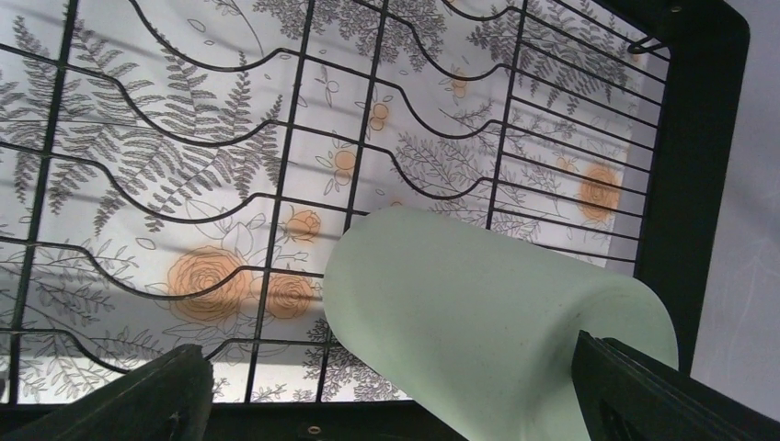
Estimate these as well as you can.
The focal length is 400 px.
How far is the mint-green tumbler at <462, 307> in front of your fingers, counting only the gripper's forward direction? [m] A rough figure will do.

0.03 m ahead.

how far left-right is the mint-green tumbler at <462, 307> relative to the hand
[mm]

From here, 19 mm to the right.

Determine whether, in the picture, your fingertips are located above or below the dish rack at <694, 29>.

The fingertips appear below the dish rack at <694, 29> in the picture.

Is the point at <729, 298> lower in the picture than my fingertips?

No.

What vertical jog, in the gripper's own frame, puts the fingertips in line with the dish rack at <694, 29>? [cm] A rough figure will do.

You'd move 8 cm up.

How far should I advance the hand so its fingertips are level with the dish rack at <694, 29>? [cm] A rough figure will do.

24 cm from the fingertips.

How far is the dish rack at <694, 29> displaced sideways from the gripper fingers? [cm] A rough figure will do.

Looks like 20 cm to the right.

